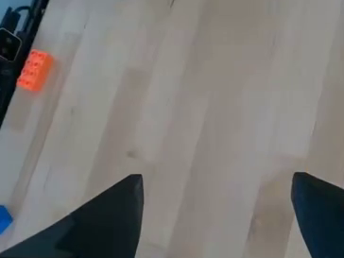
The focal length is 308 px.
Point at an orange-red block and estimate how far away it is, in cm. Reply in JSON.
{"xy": [34, 70], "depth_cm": 48.4}
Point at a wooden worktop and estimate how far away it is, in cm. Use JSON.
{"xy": [265, 93], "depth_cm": 41.6}
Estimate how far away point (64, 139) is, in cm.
47.0
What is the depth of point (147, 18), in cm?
48.4
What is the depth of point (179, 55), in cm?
45.7
